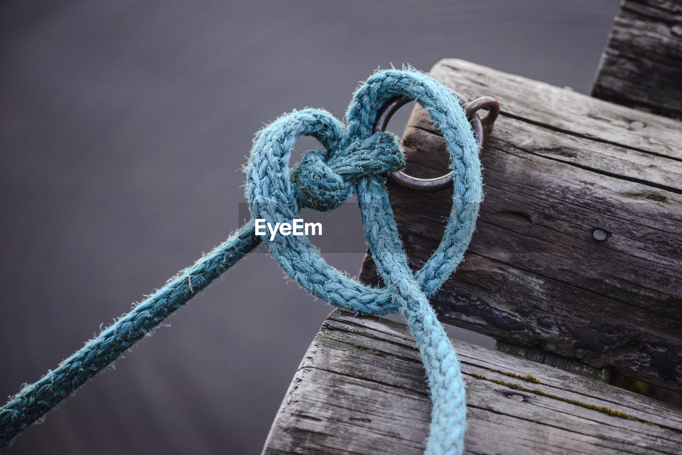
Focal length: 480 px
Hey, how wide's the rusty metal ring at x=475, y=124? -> 8.0 cm.
